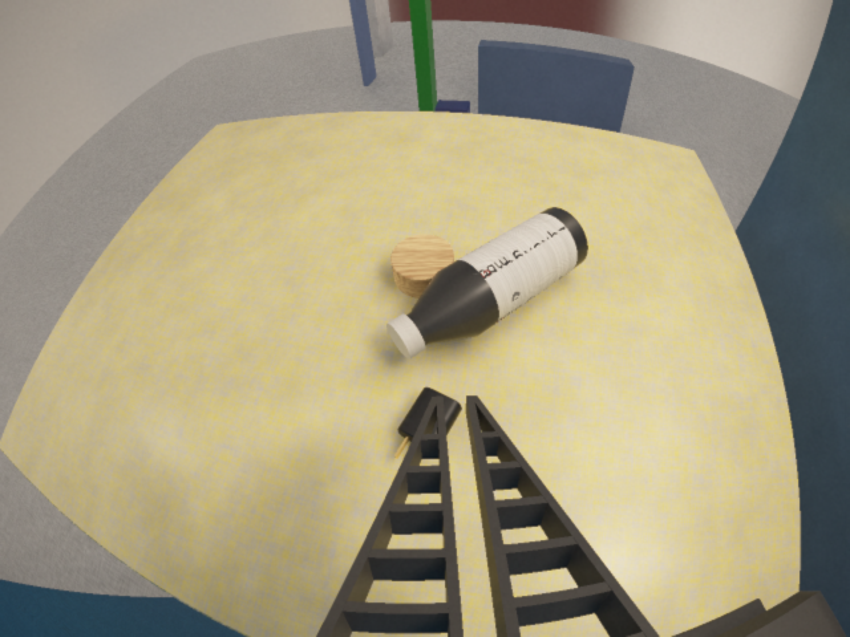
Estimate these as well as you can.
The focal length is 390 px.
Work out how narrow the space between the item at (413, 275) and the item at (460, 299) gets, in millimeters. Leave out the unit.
5
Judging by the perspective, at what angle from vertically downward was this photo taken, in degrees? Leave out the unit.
35
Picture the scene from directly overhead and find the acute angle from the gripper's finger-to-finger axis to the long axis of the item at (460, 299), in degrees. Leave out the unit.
34
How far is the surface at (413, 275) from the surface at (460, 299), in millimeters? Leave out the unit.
63
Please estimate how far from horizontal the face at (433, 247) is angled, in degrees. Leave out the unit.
0
